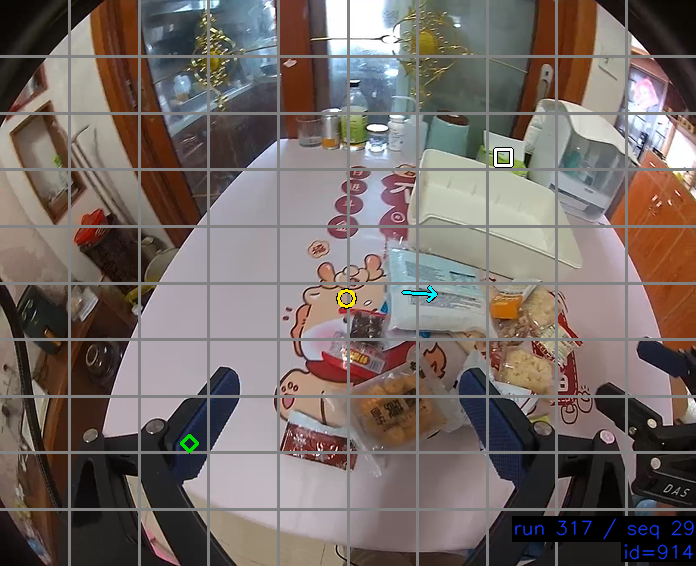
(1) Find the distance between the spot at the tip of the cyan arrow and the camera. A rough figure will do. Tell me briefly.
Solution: 0.31 m.
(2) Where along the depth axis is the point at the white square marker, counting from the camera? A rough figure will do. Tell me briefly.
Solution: Depth: 0.54 m.
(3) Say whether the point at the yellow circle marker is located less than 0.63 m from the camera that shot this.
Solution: yes
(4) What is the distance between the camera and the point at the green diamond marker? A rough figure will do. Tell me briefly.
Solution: The camera is 0.06 m from the point at the green diamond marker.
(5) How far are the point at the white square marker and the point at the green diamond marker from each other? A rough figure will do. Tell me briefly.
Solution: The distance is about 0.77 m.
